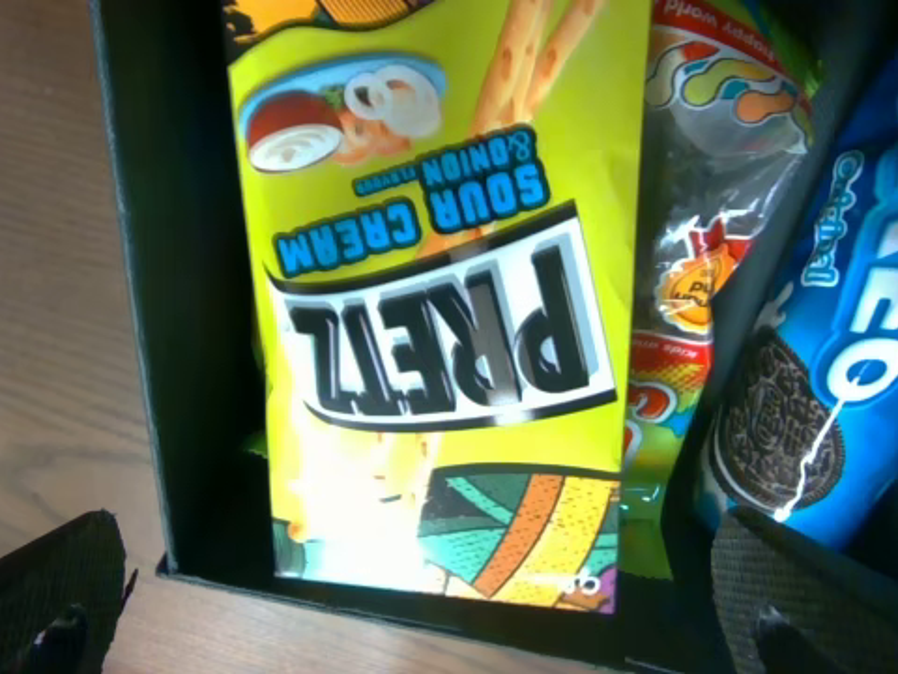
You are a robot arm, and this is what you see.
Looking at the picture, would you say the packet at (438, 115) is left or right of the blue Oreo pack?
left
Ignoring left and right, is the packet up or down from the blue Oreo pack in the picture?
up
